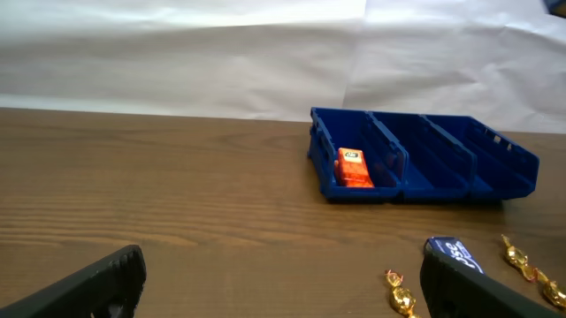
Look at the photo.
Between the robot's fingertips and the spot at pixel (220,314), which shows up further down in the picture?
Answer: the spot at pixel (220,314)
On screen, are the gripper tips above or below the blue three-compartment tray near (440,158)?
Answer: below
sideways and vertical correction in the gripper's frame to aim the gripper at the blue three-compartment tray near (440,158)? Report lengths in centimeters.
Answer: right 23.1, down 12.1
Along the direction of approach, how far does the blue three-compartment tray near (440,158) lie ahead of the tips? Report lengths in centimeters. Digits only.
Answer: 33.9
